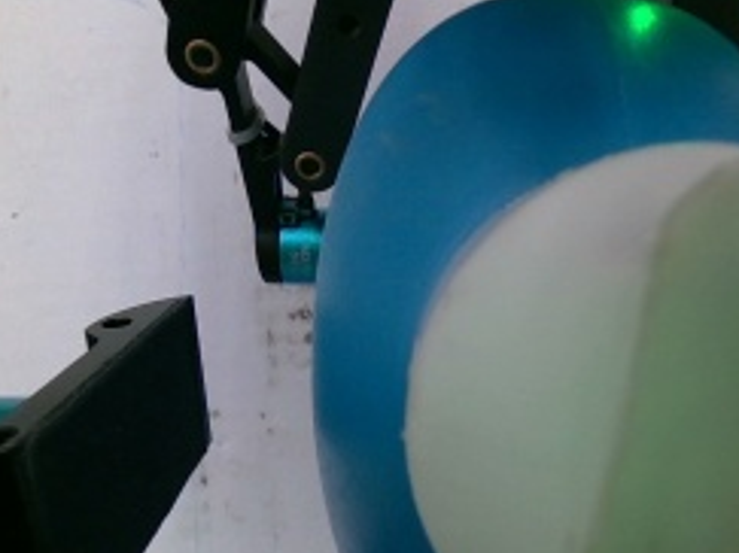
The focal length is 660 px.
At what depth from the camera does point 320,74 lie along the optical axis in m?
0.110

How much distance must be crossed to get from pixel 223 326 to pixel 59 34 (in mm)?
155

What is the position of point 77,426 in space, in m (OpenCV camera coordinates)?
(-0.031, 0.016, 0.073)

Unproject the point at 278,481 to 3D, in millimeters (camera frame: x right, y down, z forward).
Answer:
(-42, 97, 311)

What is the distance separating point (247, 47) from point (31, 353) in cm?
26.1

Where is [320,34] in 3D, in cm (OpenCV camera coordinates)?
(-0.7, -3.8, 10.8)

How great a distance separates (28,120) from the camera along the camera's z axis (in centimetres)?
32.6

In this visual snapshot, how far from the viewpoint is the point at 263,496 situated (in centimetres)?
31.2

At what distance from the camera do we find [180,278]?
31.8cm

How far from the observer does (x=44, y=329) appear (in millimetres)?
323

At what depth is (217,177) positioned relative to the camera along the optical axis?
0.318 meters

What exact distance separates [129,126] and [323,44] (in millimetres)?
240

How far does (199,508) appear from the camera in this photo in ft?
1.028

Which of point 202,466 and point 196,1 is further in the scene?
point 202,466

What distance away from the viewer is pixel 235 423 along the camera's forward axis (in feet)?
1.030

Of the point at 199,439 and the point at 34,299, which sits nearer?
the point at 199,439

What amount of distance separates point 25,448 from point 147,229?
0.876ft

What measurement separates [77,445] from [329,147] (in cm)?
6.3

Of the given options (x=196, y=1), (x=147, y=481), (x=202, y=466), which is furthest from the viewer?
(x=202, y=466)

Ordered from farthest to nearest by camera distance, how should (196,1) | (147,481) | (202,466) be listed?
(202,466), (196,1), (147,481)

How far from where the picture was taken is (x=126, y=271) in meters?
0.320

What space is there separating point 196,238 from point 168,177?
0.102 ft
